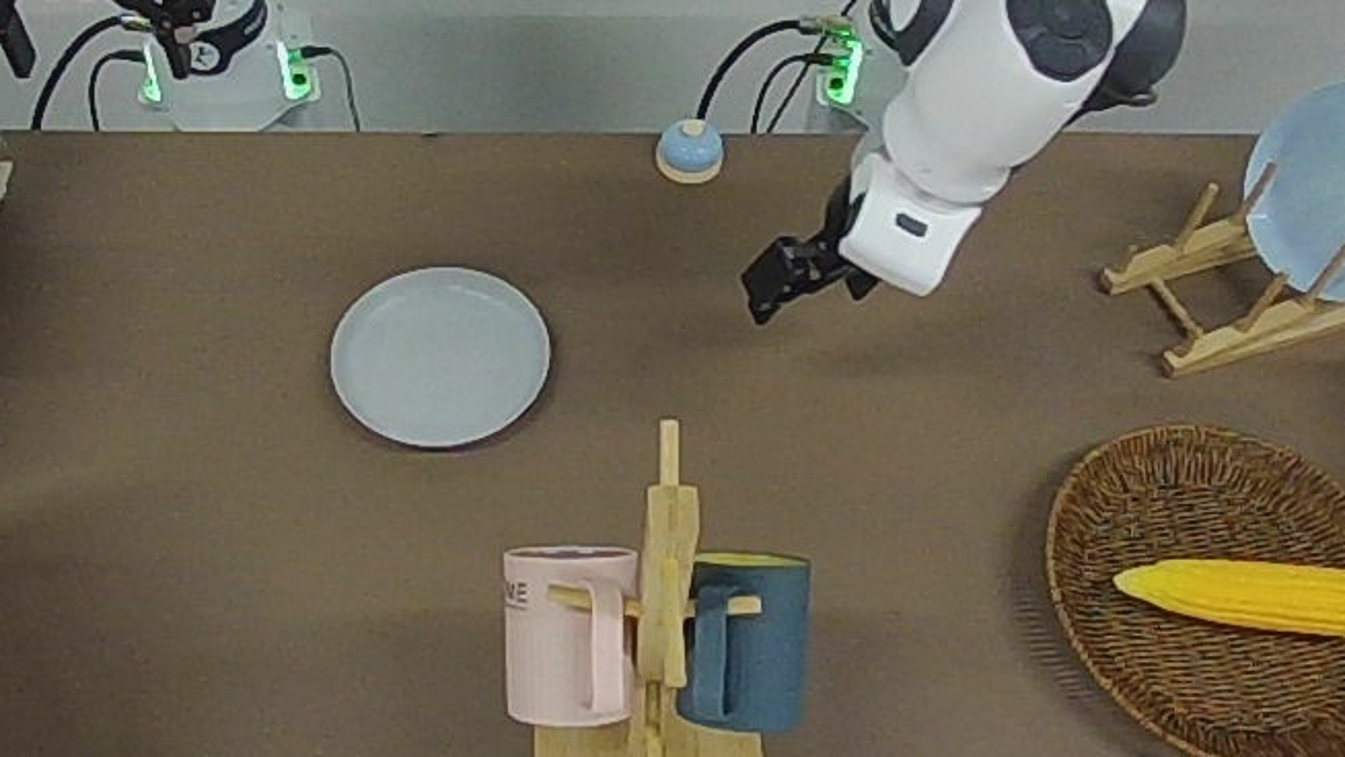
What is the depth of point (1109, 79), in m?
0.796
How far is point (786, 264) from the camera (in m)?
0.889
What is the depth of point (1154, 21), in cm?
77.8
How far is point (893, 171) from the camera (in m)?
0.799
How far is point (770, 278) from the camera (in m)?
0.905
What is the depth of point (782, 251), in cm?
89.0
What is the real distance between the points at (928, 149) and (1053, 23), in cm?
10.8
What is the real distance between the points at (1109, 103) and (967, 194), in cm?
12.2
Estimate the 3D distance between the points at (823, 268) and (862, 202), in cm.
10.3
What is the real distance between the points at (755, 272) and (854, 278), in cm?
12.6
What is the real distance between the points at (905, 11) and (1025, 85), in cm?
11.5
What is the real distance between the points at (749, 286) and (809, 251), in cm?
5.5
